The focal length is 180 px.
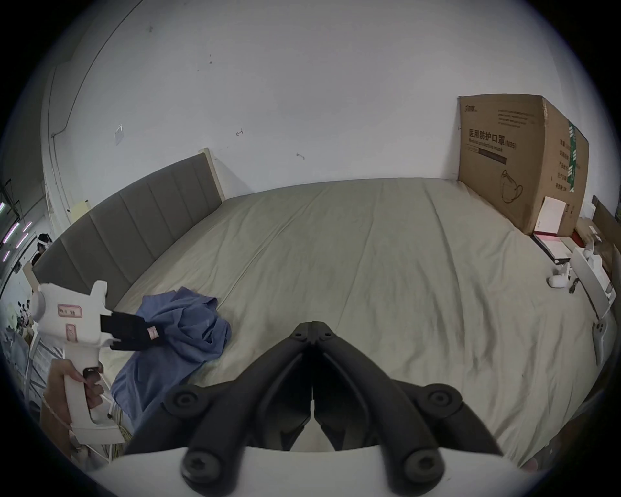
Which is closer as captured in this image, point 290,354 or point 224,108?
point 290,354

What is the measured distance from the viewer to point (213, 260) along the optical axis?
522 millimetres

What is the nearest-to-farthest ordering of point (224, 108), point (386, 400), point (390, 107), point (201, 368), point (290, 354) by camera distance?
point (386, 400) → point (290, 354) → point (201, 368) → point (390, 107) → point (224, 108)

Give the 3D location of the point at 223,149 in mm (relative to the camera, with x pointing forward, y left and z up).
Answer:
(960, 541, 624)

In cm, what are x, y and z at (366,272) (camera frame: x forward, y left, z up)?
(37.6, -11.9, -5.1)

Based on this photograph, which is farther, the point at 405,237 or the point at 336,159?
the point at 336,159

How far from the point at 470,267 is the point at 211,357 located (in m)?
0.560

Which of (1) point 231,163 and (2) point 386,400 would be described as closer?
(2) point 386,400

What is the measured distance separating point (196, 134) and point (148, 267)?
0.893 m

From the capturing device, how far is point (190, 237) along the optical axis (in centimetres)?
72.4

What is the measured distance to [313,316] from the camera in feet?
1.025

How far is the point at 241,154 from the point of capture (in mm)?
972

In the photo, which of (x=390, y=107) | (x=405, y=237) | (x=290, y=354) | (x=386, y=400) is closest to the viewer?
(x=386, y=400)

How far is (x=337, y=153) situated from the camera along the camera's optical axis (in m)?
0.899

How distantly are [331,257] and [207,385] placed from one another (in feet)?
1.222

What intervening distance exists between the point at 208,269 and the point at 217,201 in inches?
29.43

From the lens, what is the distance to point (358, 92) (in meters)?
0.681

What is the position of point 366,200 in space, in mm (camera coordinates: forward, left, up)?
(682, -218, 189)

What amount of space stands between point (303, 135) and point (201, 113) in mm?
696

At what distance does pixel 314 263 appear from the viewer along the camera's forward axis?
430 mm

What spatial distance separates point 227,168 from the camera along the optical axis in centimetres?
103.8

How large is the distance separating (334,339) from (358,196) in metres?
0.717

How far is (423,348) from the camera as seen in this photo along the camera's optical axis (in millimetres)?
218
